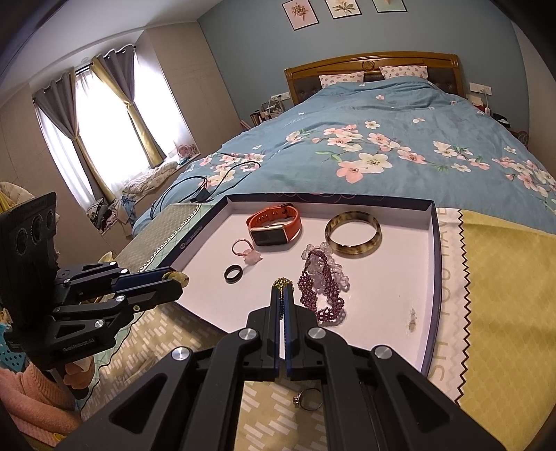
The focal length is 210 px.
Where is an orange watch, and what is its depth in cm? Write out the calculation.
Pixel: (273, 233)
Edges: (248, 231), (300, 220)
Apparent size = √((300 - 248)² + (231 - 220)²) = 53 px
True size ≈ 6.2 cm
Depth = focal length · true size / apparent size = 210 · 6.2 / 53 = 24.6 cm
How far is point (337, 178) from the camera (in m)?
0.438
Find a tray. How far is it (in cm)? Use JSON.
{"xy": [398, 279], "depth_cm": 16.8}
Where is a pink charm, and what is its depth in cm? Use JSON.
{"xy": [252, 257], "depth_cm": 24.4}
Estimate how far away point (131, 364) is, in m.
0.177
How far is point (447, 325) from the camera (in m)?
0.120
